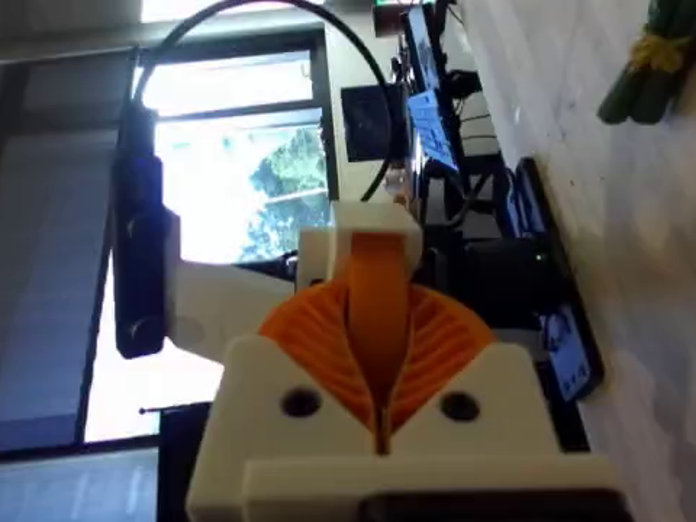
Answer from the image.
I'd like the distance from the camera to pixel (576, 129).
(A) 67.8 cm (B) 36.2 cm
(B)

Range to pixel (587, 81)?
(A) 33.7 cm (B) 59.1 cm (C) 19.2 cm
(A)

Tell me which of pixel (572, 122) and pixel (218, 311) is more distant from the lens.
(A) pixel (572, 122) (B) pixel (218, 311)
(A)

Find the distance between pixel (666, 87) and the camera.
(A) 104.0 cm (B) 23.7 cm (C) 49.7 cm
(B)

